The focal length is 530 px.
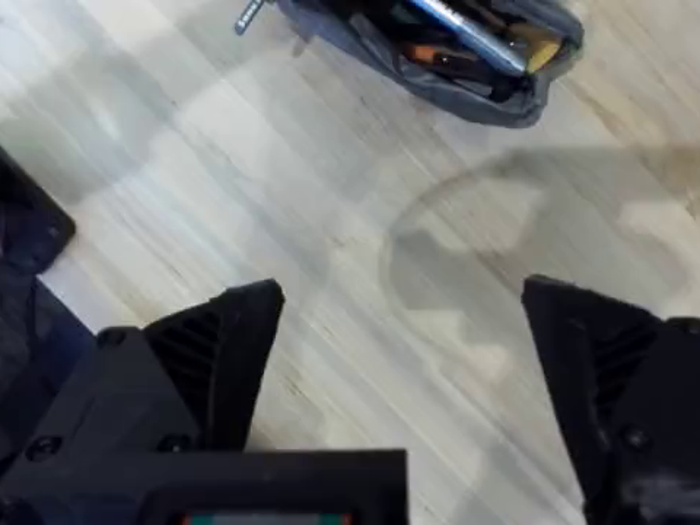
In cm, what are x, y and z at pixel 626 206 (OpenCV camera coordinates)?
(20.6, -4.2, 38.1)

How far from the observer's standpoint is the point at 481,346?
1.423 feet

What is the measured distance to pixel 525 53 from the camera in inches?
13.42

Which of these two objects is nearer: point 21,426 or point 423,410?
point 423,410

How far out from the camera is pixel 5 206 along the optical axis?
1.680ft

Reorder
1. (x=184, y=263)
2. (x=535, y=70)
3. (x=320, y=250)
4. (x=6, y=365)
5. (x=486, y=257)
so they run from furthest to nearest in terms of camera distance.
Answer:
1. (x=6, y=365)
2. (x=184, y=263)
3. (x=320, y=250)
4. (x=486, y=257)
5. (x=535, y=70)

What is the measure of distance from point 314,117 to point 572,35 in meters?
0.20

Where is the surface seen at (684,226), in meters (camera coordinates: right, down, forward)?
(0.247, -0.026, 0.373)

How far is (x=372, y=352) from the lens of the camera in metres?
0.46

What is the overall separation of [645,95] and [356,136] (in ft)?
0.71

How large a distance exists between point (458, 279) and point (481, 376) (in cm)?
8.6

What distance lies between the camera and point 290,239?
0.46 m

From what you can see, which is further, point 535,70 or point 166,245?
point 166,245

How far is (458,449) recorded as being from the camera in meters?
0.46

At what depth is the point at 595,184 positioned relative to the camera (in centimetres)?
38.4

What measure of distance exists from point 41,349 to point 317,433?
60.22 inches

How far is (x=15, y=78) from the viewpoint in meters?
0.49

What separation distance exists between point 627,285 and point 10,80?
1.807 ft

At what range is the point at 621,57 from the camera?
0.36 meters

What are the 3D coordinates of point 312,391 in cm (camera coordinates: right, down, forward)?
(-3.2, 11.5, 48.3)

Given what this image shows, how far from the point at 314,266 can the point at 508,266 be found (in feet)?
0.53

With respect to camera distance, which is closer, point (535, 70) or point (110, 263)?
point (535, 70)

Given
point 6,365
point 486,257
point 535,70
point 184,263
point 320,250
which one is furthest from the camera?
point 6,365
